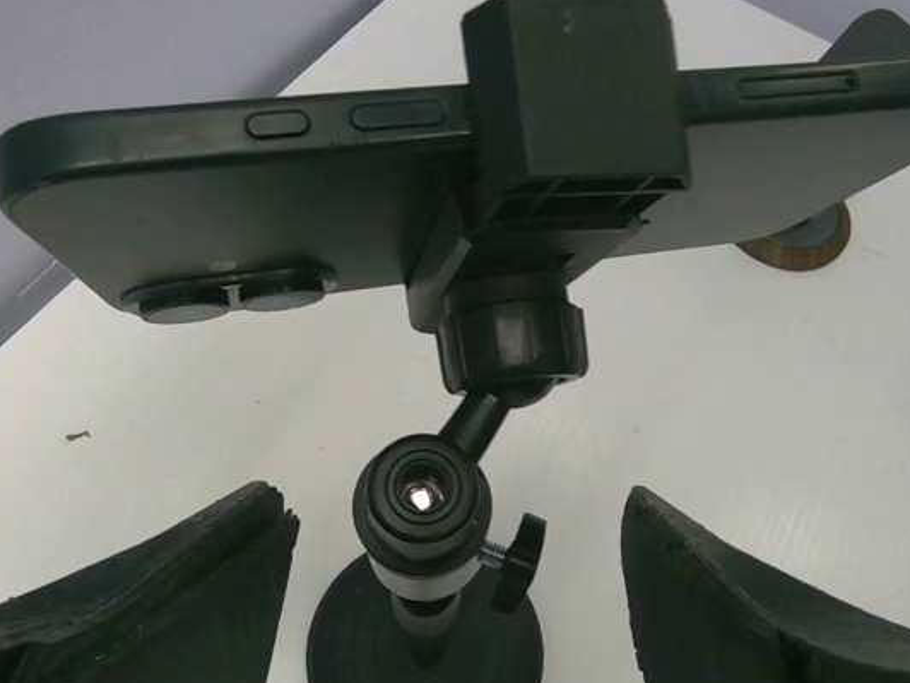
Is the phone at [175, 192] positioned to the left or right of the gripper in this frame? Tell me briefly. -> I'm going with left.
